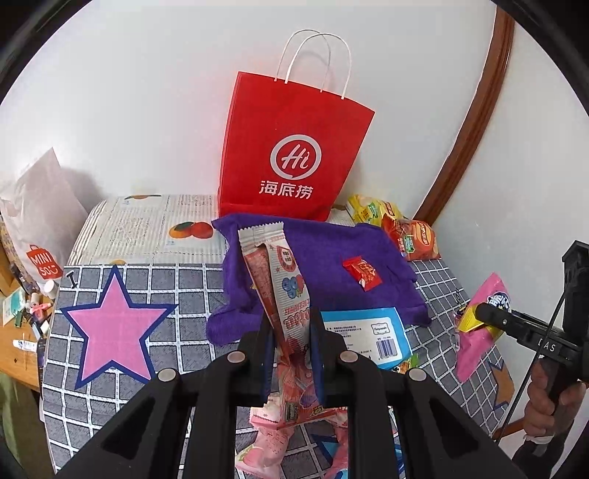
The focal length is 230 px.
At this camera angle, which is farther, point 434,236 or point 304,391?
point 434,236

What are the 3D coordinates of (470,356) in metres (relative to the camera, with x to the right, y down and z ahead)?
(0.195, 0.109, 0.168)

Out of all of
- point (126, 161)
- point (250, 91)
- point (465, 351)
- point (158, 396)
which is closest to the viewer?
point (158, 396)

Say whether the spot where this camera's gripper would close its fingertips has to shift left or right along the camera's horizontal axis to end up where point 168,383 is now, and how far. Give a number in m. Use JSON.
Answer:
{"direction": "left", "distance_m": 0.039}

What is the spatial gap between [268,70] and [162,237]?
0.362 m

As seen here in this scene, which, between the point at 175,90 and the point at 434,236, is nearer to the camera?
the point at 175,90

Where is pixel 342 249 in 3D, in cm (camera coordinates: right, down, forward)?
(10.6, -1.4, 45.2)

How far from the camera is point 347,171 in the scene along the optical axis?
39.0 cm

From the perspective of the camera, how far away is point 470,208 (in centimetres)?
56.0

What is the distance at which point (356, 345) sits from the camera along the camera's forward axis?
0.810ft

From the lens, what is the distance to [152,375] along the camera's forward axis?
0.204 meters

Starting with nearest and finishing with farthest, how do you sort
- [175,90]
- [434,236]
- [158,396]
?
[158,396] → [175,90] → [434,236]

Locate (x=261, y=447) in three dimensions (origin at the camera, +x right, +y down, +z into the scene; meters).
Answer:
(-0.029, 0.193, 0.167)

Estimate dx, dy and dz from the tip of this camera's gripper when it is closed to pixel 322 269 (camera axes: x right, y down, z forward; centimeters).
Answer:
(5.7, -1.0, 26.8)

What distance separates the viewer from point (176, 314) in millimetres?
269

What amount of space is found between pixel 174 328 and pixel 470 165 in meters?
0.891

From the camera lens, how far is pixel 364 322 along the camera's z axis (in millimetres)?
272

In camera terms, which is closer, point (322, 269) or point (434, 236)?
point (322, 269)

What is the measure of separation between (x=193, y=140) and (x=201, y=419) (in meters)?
0.460

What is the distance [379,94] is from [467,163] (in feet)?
1.365

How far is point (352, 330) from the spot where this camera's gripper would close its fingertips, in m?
0.160

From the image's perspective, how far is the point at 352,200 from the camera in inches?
21.78

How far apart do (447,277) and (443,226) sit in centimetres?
26.1

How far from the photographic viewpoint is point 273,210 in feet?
1.371

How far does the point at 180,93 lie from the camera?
0.296 metres

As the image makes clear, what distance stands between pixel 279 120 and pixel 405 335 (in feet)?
1.165

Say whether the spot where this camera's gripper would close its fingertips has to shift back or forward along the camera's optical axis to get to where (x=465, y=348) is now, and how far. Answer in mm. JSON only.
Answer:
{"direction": "forward", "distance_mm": 47}
